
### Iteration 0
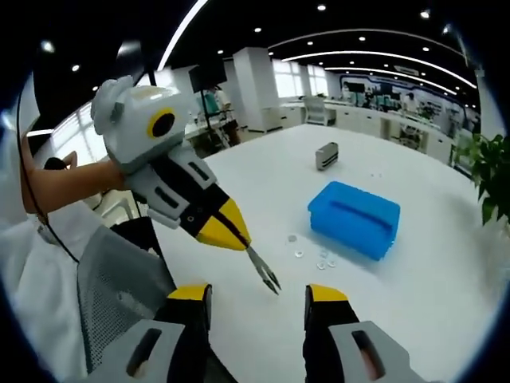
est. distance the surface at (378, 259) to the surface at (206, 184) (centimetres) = 28.4
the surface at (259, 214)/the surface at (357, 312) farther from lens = surface at (259, 214)
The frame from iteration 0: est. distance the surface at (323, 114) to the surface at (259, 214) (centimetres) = 279.7

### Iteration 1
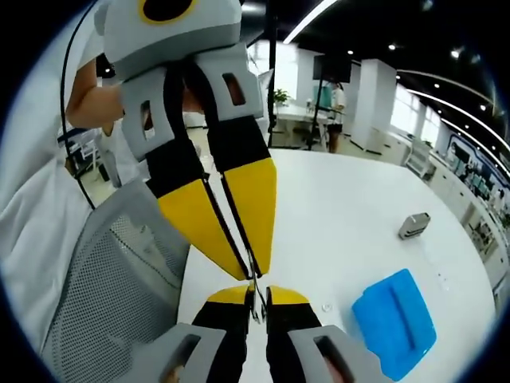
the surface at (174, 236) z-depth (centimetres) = 27.1
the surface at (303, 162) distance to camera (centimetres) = 60.0
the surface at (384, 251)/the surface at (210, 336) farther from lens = surface at (384, 251)
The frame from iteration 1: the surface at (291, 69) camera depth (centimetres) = 309.8
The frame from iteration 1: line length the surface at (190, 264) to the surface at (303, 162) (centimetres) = 51.5

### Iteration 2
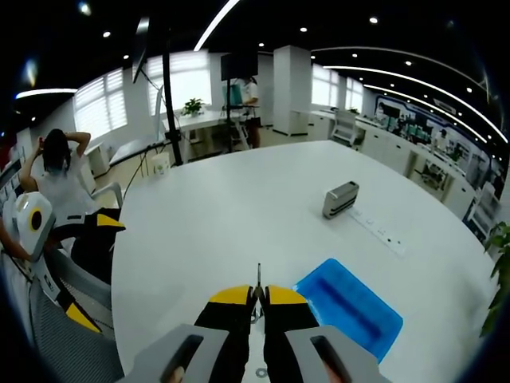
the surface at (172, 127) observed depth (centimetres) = 68.8
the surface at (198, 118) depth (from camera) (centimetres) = 202.4
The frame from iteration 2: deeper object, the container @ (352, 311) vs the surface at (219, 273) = surface at (219, 273)
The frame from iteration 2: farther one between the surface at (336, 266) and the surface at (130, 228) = surface at (130, 228)
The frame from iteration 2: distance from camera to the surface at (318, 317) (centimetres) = 19.5
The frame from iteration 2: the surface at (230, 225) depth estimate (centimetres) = 35.9
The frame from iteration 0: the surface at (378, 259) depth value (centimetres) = 21.9
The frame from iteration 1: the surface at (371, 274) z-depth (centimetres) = 24.3
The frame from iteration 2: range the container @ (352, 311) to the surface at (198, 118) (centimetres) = 246.1
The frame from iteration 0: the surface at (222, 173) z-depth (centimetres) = 58.8
